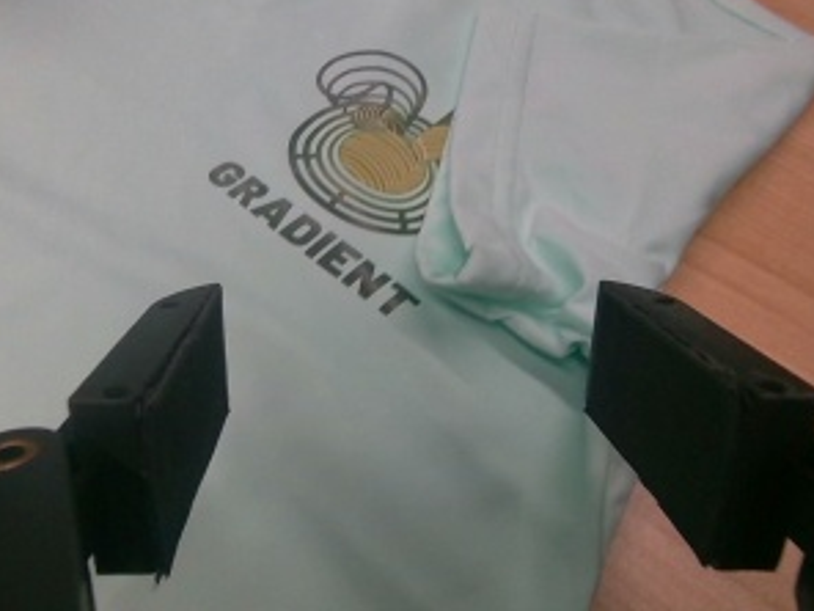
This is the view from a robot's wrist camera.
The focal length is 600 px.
Q: I want to know how far the printed logo seen at (367,147) is from the camera.
A: about 16.9 cm
Q: For my lab report, what is the width of the printed logo seen at (367,147)?
A: about 4.0 cm
